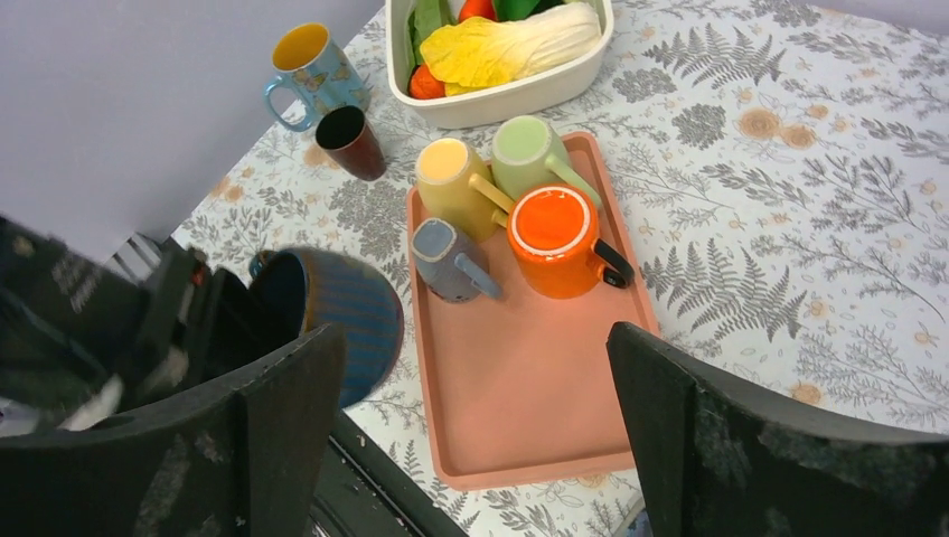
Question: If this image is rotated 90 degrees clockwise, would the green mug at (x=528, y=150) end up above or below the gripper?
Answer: below

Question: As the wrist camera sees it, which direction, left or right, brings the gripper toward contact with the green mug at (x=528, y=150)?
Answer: right

